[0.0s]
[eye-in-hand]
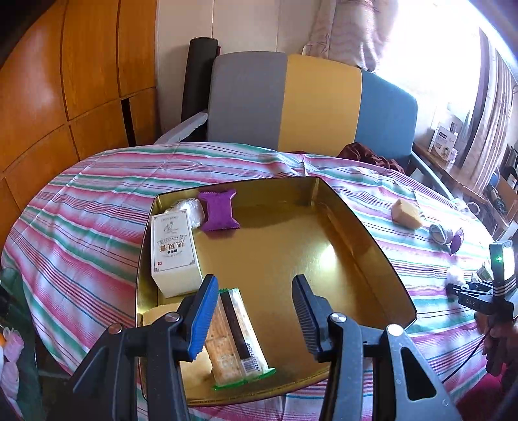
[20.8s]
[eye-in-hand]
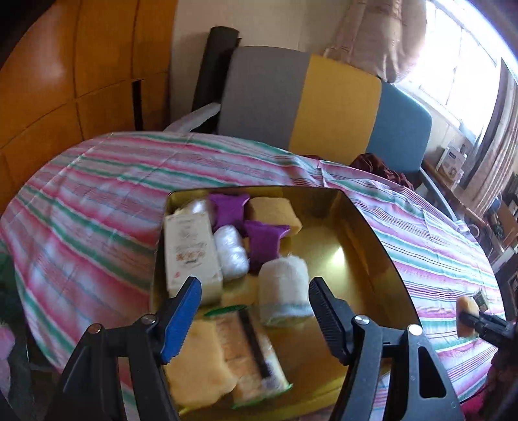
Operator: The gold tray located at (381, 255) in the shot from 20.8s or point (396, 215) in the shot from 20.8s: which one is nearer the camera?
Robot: the gold tray located at (381, 255) in the shot from 20.8s
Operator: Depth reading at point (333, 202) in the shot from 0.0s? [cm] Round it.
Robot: 30 centimetres
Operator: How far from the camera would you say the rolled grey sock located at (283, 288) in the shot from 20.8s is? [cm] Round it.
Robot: 18 centimetres
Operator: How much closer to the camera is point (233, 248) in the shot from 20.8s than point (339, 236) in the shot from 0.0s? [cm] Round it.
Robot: 7 centimetres
